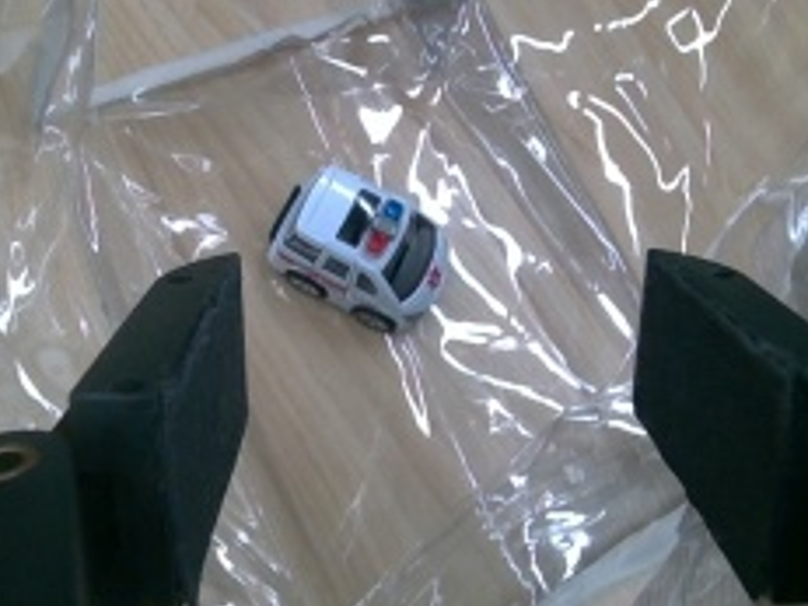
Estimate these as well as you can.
For the small toy car, the width is 6.2cm.
The scene depth at the small toy car is 25.1cm.
The distance from the camera to the bag comes out to 35.2cm.
